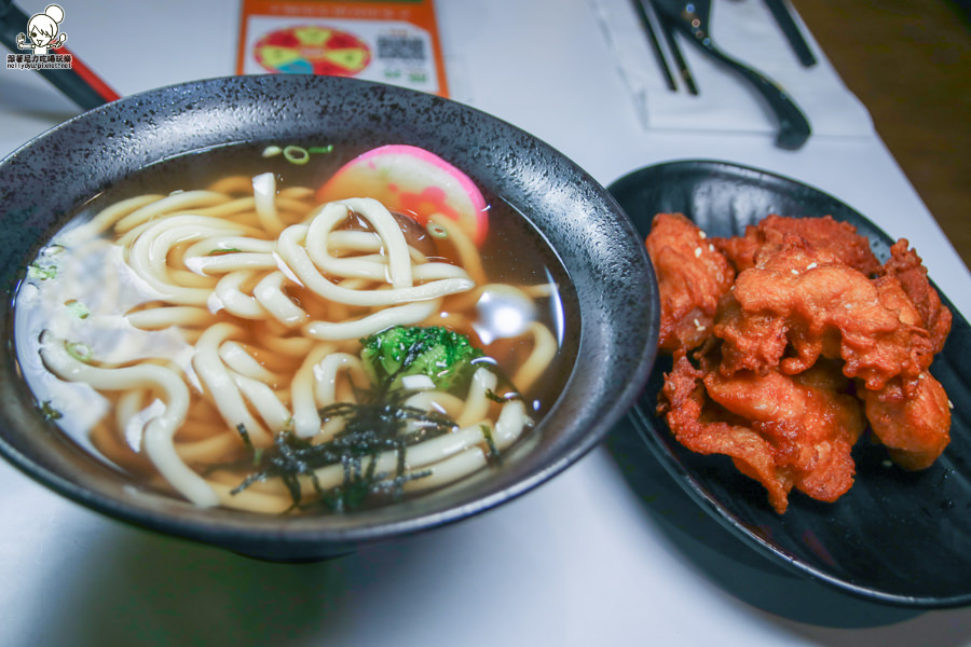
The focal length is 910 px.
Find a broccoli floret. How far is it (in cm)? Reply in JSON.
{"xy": [419, 356], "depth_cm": 29.1}
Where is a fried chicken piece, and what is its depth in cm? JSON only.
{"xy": [821, 319], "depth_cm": 31.5}
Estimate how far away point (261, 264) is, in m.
0.319
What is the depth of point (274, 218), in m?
0.341
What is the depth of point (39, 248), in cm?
28.6
